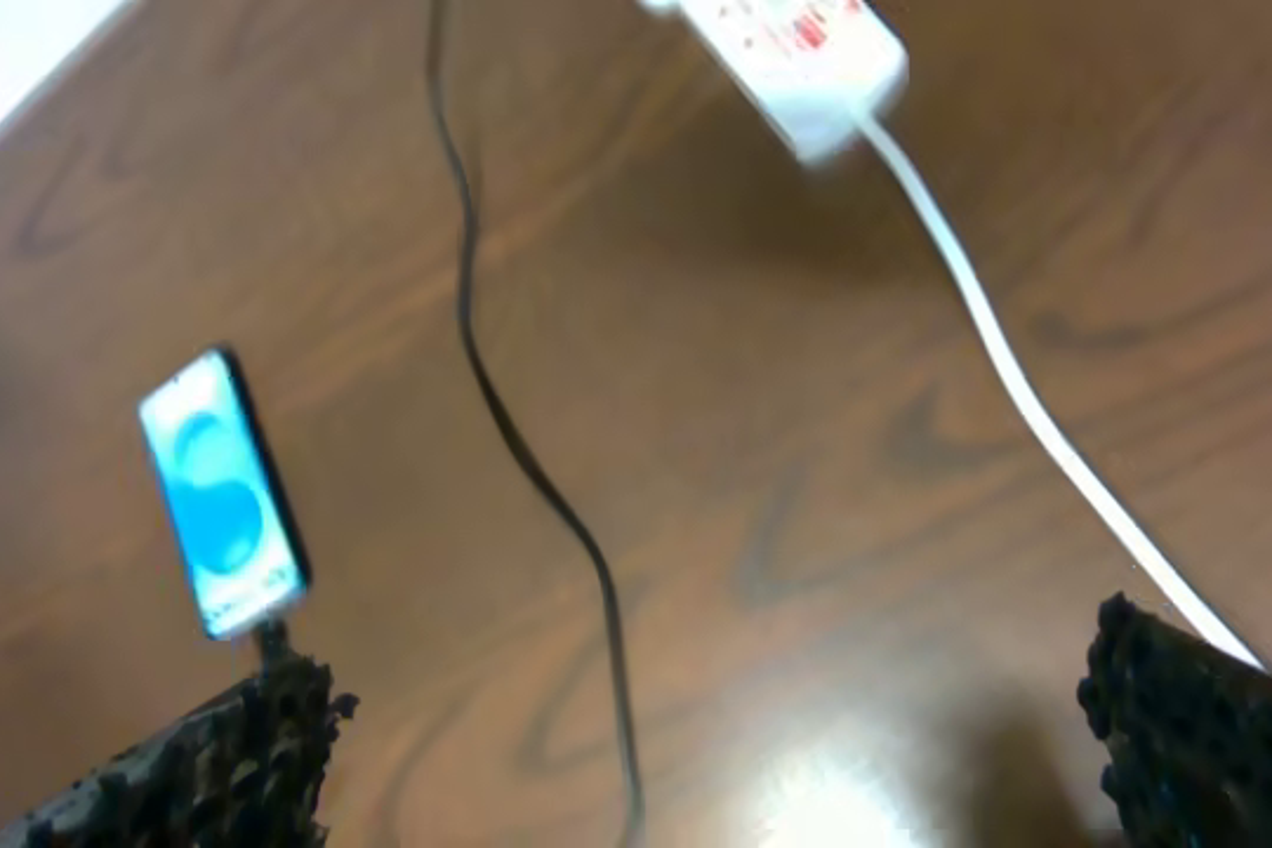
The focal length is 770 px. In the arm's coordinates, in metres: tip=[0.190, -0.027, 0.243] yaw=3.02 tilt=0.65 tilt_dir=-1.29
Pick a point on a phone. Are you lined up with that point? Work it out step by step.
Phone: pixel (220, 481)
Where the gripper would land if it went straight down: (844, 592)
Gap right in the image ~ -0.350 m
Gap up in the image ~ 0.052 m
Image right, in the arm's axes = (cos(yaw), sin(yaw)) = (cos(3.02), sin(3.02)) = (-0.993, 0.121)
Image up, in the arm's axes = (-sin(yaw), cos(yaw)) = (-0.121, -0.993)
Move = gap right * image right + gap up * image up = -0.350 * (-0.993, 0.121) + 0.052 * (-0.121, -0.993) = (0.341, -0.094) m
Goal = tip + move = (0.190, -0.027) + (0.341, -0.094) = (0.531, -0.121) m
Length of the move = sqrt(0.341**2 + (-0.094)**2) = 0.354 m
Lined up (within 0.02 m)? 0.354 >= 0.02, so no
